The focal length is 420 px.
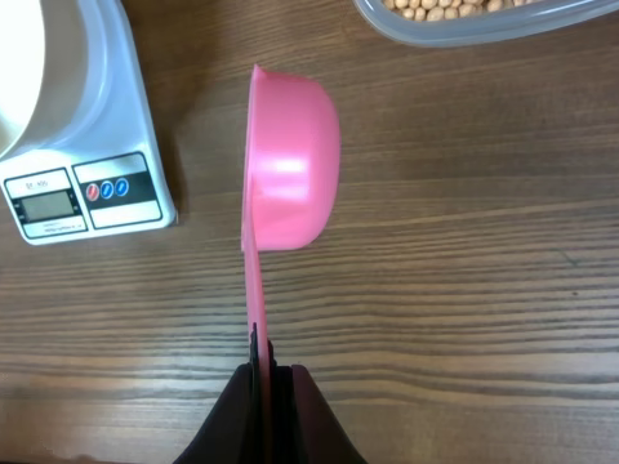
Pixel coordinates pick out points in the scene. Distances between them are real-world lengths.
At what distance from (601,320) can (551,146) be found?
0.121m

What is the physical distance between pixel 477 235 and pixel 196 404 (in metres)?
0.279

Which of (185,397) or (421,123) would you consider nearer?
(421,123)

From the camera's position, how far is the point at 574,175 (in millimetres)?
275

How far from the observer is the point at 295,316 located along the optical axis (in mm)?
334

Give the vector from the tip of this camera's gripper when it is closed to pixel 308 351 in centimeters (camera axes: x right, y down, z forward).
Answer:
(0.7, 6.2, 24.5)

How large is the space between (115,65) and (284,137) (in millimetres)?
216

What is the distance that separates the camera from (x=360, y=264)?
31.4 cm

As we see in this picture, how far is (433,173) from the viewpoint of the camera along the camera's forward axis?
0.951ft

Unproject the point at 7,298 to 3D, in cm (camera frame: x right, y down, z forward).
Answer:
(-30.1, 6.6, 38.9)

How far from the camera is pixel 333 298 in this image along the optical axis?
325 millimetres

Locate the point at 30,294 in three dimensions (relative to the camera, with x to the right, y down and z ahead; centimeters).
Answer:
(-27.2, 6.1, 38.2)

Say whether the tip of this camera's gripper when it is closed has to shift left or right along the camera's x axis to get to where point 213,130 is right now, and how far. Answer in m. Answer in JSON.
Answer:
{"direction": "left", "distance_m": 0.064}

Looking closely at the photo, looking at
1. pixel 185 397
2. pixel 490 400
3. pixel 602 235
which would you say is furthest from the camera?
pixel 185 397

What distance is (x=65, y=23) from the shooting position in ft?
0.753

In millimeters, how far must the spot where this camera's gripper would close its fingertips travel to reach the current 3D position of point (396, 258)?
226

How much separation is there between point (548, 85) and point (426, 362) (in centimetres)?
20.5

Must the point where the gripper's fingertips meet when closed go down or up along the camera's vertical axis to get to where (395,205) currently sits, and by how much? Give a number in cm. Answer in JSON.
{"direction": "up", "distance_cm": 5.3}

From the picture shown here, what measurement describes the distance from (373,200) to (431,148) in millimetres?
51

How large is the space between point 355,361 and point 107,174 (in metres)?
0.243

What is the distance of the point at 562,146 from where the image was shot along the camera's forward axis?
27.3cm

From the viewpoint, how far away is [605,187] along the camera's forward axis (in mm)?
274

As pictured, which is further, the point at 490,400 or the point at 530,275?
the point at 490,400

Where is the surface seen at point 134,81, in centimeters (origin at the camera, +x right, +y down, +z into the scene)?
(-12.6, -10.9, 29.1)

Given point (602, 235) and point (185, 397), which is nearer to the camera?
point (602, 235)

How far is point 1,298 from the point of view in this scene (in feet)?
1.280

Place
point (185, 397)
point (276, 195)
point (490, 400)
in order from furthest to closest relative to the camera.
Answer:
point (185, 397)
point (490, 400)
point (276, 195)
